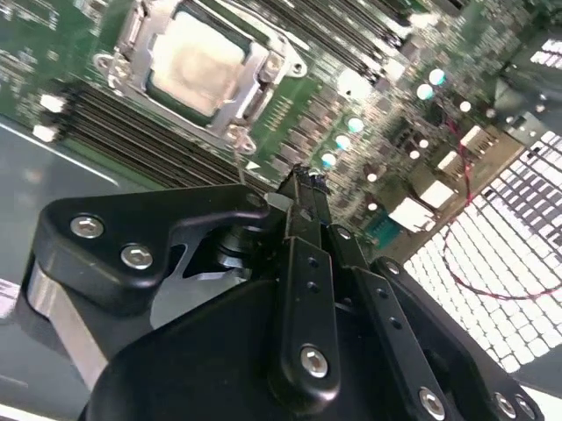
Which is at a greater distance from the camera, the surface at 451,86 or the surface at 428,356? the surface at 451,86
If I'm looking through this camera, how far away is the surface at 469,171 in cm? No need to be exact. 20 centimeters
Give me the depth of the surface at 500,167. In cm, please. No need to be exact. 18 centimeters
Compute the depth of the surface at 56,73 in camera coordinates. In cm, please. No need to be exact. 20 centimeters
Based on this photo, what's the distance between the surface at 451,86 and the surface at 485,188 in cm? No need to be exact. 6 centimeters
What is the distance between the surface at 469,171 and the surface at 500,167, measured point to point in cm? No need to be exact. 2 centimeters
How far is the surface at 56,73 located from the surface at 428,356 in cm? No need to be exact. 23 centimeters
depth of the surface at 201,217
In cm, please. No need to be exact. 9 centimeters
